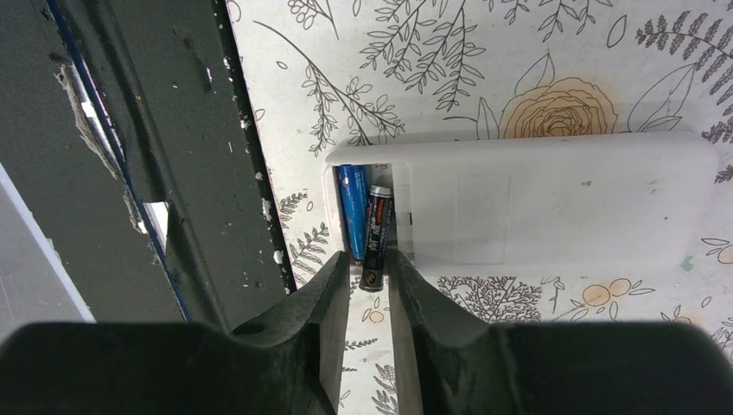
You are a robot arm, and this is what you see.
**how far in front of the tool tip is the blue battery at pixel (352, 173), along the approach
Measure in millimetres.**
17mm ahead.

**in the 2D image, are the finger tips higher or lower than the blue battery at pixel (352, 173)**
The finger tips are lower in the 2D image.

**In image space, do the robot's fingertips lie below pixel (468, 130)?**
Yes.

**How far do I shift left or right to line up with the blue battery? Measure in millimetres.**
Just about 6mm left.

